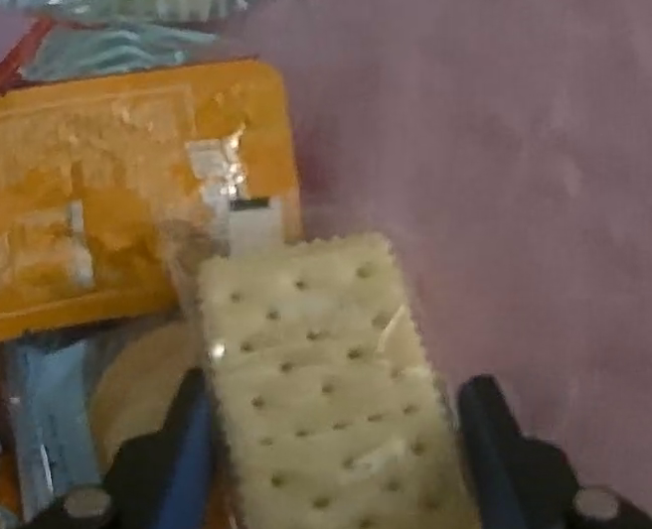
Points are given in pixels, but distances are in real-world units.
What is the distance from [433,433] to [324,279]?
1.43 inches

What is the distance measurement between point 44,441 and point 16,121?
2.93 inches

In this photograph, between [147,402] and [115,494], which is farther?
[147,402]

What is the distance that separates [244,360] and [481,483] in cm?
4.8

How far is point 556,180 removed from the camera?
0.12 meters

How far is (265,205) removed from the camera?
0.13 m

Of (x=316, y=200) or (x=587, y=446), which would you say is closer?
(x=587, y=446)

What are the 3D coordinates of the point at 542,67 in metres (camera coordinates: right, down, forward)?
(0.051, -0.046, 0.132)

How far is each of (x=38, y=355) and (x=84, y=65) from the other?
8.2cm

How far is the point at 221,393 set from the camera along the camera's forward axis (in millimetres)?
108

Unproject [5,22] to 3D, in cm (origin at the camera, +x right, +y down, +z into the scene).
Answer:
(-15.9, -11.7, 25.2)

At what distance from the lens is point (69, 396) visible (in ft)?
0.41

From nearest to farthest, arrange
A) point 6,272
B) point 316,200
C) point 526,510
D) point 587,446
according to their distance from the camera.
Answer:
point 526,510
point 587,446
point 6,272
point 316,200

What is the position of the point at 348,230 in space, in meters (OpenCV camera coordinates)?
(0.005, -0.008, 0.139)

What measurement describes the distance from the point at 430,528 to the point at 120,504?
0.05 meters

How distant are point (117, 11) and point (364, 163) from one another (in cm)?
8.6

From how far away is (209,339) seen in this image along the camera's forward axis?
113mm

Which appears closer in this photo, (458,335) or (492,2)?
(458,335)

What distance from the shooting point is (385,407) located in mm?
107

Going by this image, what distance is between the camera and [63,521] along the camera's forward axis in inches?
2.92

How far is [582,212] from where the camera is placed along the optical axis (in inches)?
4.64

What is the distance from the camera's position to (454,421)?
0.11m

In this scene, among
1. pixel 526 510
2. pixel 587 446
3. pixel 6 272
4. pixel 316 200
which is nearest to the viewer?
pixel 526 510
